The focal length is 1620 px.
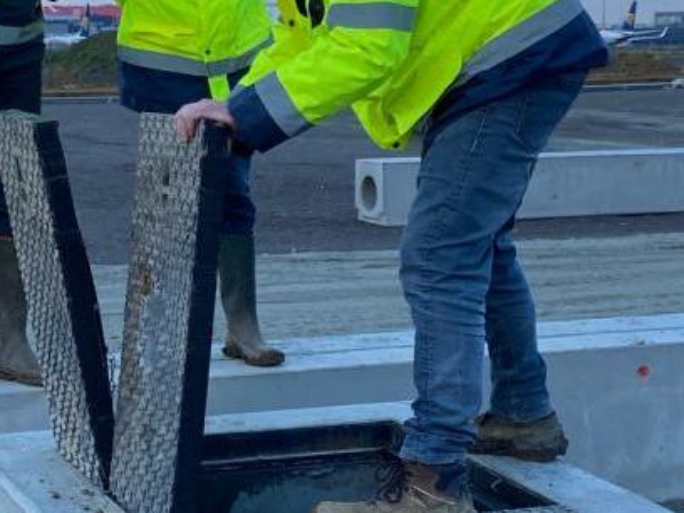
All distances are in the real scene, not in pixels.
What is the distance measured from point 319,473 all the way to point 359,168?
940 centimetres

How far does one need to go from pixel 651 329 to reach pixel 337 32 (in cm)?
271

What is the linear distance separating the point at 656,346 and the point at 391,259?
5.93 metres

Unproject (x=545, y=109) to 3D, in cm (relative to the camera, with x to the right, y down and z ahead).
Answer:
(52, -38, 418)

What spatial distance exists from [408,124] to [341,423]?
109cm

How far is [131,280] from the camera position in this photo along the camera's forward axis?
14.0ft

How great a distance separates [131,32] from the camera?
228 inches

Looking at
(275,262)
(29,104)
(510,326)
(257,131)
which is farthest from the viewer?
(275,262)

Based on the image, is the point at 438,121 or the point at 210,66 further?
the point at 210,66

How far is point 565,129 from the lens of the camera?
2678 cm

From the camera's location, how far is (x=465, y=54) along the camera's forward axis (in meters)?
4.10

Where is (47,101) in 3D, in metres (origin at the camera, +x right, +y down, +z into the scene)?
(-6.55, -3.45, 35.62)

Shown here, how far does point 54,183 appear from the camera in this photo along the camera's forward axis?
13.9 ft

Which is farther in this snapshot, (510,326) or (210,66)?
(210,66)

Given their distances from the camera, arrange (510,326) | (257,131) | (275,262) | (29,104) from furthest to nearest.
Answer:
(275,262) → (29,104) → (510,326) → (257,131)

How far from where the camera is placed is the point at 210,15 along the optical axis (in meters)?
5.69

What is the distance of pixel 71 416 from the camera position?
4480mm

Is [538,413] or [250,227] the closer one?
[538,413]

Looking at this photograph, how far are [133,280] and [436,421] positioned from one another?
0.87m

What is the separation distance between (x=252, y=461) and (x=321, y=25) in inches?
52.6

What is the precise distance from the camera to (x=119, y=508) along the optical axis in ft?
13.5

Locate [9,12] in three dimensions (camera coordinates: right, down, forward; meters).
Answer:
(-1.13, -0.83, 5.42)

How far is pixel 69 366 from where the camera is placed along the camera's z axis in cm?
443
